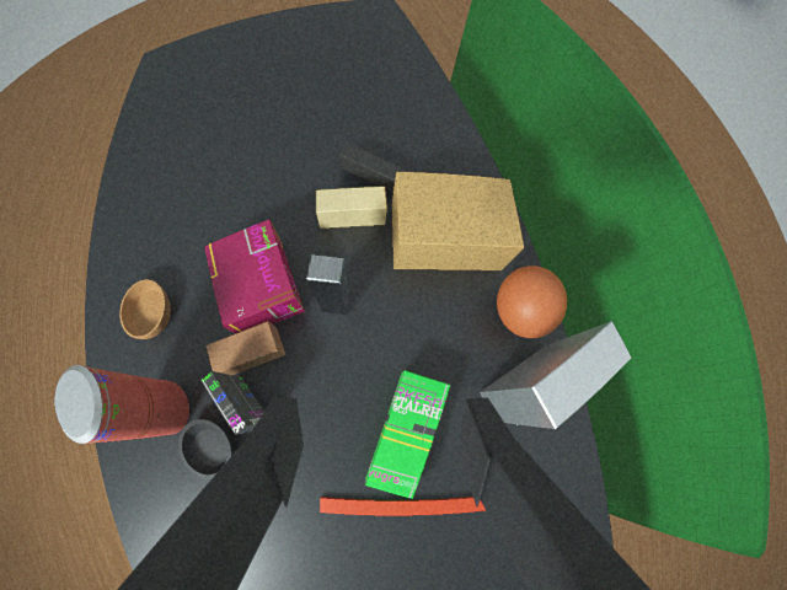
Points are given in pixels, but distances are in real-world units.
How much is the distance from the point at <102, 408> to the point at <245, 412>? 11.0 centimetres
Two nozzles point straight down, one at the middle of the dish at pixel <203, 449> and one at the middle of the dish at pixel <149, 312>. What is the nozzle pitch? 15.3 centimetres
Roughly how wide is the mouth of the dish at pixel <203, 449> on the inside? 4.7 centimetres
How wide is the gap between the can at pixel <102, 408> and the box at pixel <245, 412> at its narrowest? 4.9 centimetres
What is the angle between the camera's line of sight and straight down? 18 deg
